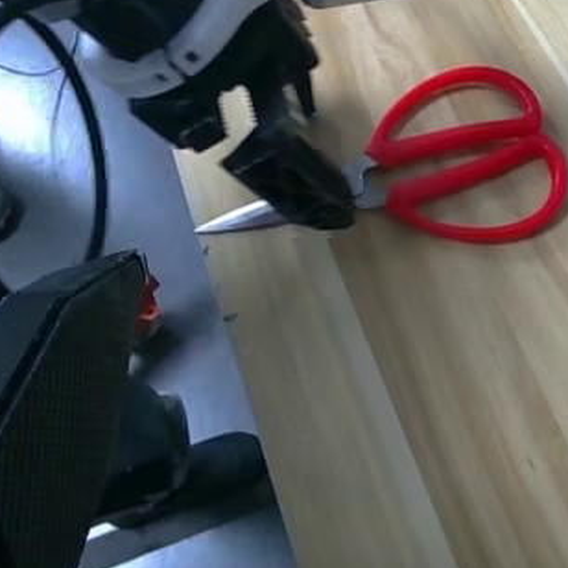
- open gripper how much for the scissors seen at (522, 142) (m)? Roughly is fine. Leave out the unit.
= 0.09
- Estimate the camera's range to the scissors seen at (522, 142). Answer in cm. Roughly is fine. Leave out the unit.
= 33
